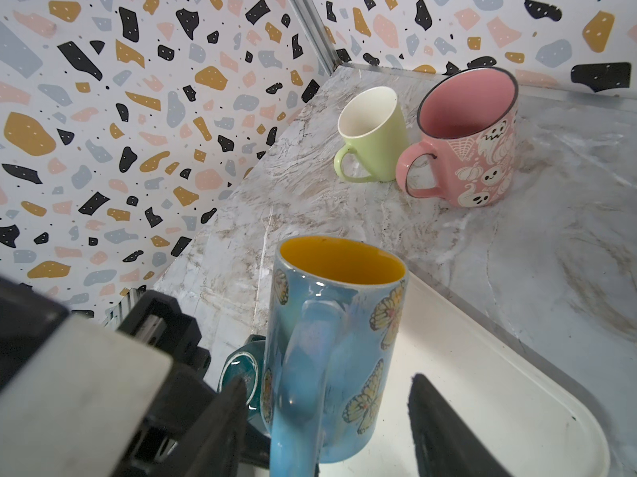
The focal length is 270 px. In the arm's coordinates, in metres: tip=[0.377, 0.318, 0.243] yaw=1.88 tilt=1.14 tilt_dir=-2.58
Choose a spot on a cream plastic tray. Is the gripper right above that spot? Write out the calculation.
Cream plastic tray: at (490, 392)
Spot straight below the gripper: (437, 418)
Offset right in the image ~ 0.050 m
Offset up in the image ~ 0.016 m
Image right, in the arm's axes = (cos(yaw), sin(yaw)) = (cos(1.88), sin(1.88)) = (-0.304, 0.953)
Image up, in the arm's axes = (-sin(yaw), cos(yaw)) = (-0.953, -0.304)
Move = offset right * image right + offset up * image up = 0.050 * (-0.304, 0.953) + 0.016 * (-0.953, -0.304) = (-0.030, 0.043) m
Target = tip + move = (0.377, 0.318) + (-0.030, 0.043) = (0.347, 0.361) m
Length of the move = sqrt((-0.030)**2 + 0.043**2) = 0.052 m
Lined up (within 0.02 m)? 0.052 >= 0.02, so no
